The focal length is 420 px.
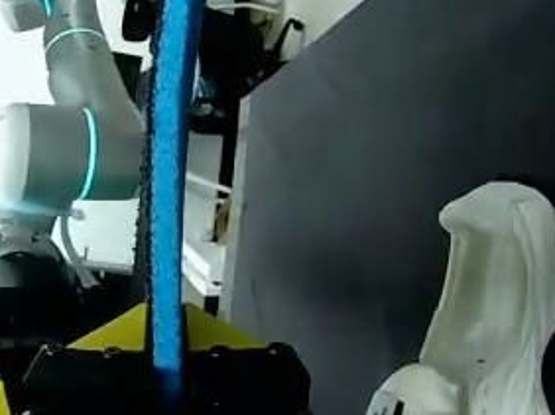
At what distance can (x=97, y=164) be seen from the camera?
1.225 feet

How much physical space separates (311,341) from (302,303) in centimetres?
6.8

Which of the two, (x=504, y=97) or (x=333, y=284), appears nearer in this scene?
(x=504, y=97)

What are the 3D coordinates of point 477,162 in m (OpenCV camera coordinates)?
(0.191, -0.035, 0.360)

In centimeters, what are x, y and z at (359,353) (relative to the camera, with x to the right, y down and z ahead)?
(10.7, 17.7, 48.5)

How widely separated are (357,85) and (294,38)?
2168mm

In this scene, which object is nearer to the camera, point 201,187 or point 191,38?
point 191,38

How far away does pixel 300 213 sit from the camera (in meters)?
0.683

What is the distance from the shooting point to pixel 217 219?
3.191m

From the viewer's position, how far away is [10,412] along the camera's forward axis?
144mm

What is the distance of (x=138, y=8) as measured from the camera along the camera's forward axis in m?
1.817

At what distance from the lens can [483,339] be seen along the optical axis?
0.778ft

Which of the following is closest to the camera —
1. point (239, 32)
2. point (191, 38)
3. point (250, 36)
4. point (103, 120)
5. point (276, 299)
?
point (191, 38)

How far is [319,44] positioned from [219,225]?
8.001 ft

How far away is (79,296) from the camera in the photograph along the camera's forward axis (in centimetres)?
26.3

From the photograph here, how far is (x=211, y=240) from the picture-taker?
325.9cm

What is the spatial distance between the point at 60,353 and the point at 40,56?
3380 millimetres
